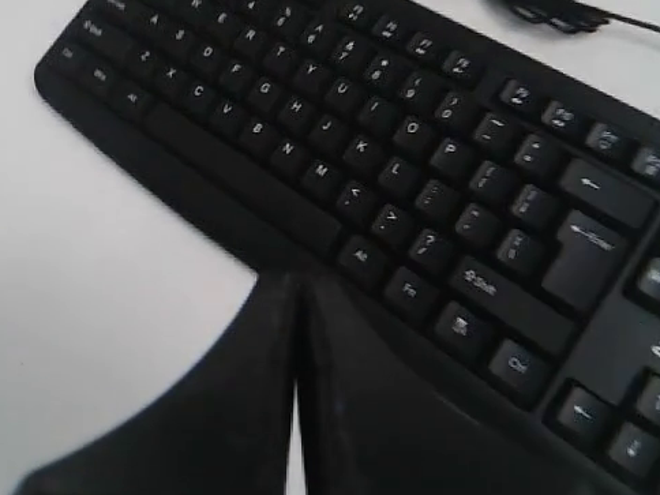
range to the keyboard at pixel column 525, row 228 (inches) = 10.7
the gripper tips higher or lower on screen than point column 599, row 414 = higher
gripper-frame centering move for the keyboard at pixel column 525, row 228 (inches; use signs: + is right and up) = [3.7, -1.8]
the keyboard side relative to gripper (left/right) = right
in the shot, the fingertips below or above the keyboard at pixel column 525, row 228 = below
